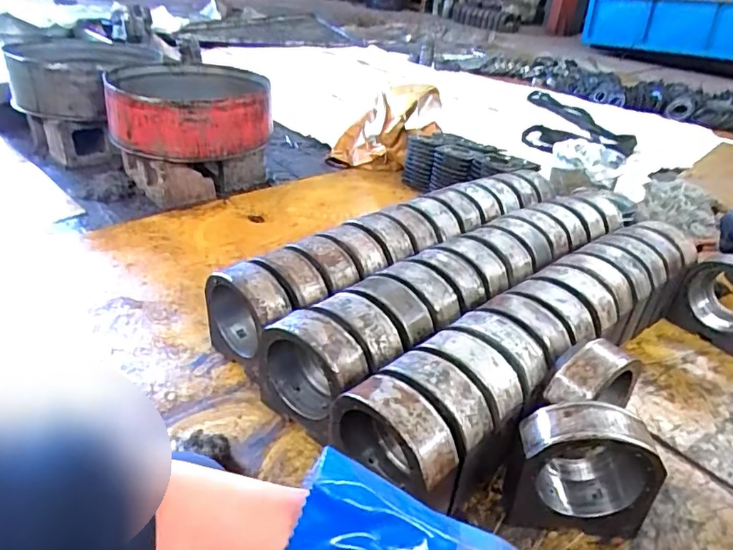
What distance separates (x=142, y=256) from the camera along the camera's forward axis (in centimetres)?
157.3

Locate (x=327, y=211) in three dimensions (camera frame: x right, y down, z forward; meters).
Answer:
(-0.136, -0.224, 1.879)

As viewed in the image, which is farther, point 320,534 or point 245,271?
point 245,271

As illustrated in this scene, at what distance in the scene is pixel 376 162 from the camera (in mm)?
2181

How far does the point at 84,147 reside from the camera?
1.932 metres

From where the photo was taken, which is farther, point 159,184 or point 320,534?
point 159,184

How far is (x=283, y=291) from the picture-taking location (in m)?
1.145

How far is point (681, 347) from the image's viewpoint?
4.597 ft

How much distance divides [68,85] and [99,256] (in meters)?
0.672

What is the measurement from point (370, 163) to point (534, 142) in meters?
0.973

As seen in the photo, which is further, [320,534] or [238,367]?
[238,367]

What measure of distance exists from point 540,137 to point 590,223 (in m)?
1.266

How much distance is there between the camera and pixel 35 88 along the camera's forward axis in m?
1.883

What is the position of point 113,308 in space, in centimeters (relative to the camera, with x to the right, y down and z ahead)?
(-64.2, 8.4, 138.4)

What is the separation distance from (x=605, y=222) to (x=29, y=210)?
5.984ft

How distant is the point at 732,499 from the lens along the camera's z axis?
0.999 metres

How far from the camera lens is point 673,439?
44.40 inches

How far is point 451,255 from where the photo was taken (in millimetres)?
1285

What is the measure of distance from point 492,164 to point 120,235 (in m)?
1.252

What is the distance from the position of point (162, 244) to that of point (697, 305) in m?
1.523

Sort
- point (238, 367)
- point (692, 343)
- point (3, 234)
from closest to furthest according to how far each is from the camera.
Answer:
point (238, 367) → point (692, 343) → point (3, 234)

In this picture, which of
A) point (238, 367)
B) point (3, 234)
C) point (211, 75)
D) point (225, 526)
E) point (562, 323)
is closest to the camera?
point (225, 526)

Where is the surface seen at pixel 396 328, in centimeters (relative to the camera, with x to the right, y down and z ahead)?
(6.1, 10.7, 108.0)
